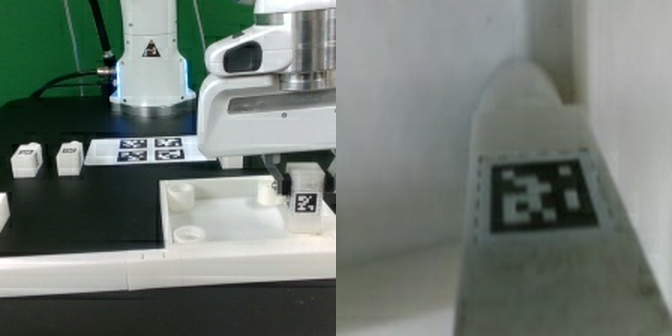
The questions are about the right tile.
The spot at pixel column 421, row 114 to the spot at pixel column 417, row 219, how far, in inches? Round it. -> About 1 inch
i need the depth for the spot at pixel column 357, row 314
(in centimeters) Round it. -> About 13 centimeters
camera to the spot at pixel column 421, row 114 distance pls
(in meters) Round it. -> About 0.14 meters
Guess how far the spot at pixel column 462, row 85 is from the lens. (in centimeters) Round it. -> About 14 centimeters
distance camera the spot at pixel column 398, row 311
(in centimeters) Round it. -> About 13 centimeters
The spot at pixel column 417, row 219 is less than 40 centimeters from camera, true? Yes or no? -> Yes
